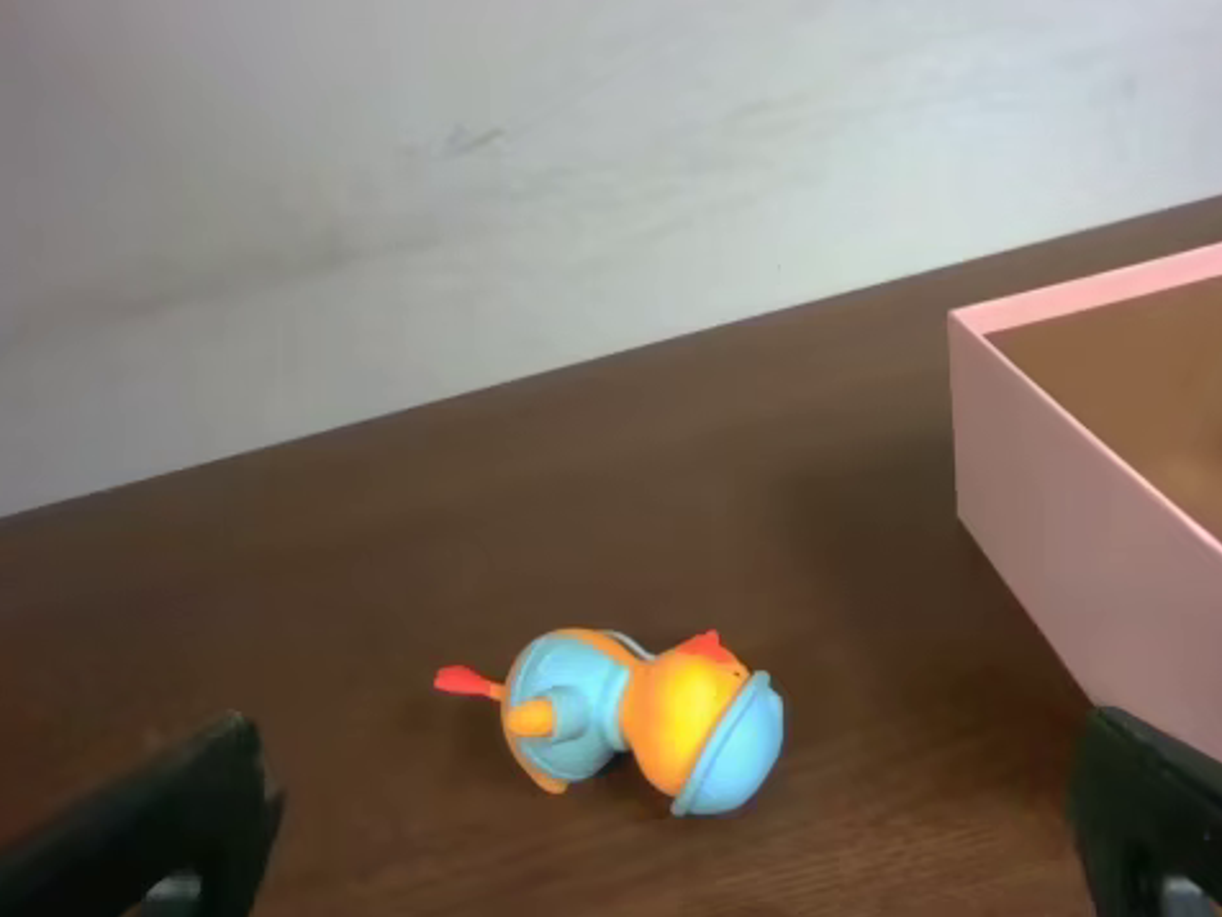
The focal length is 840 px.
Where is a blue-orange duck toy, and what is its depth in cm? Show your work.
Location: (599, 699)
Edges: (504, 723), (781, 723)
Size in pixels = 781 - 504 = 277 px
Physical size ≈ 9.2 cm
Depth = focal length × physical size / size in pixels = 840 × 9.2 / 277 = 27.9 cm
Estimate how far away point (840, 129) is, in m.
0.576
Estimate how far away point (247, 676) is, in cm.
40.0
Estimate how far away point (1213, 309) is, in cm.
33.4
